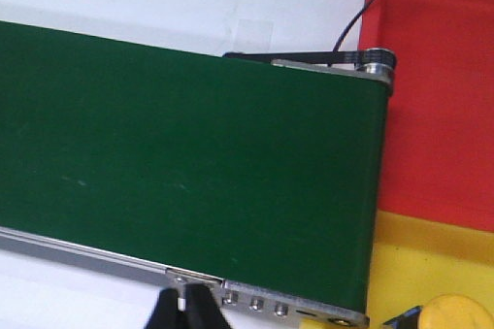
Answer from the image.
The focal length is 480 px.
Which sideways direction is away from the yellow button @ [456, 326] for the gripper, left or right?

left

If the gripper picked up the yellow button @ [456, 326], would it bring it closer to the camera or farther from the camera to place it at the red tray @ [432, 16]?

farther

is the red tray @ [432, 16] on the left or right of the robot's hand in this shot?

right

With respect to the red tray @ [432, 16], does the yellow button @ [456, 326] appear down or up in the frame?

down

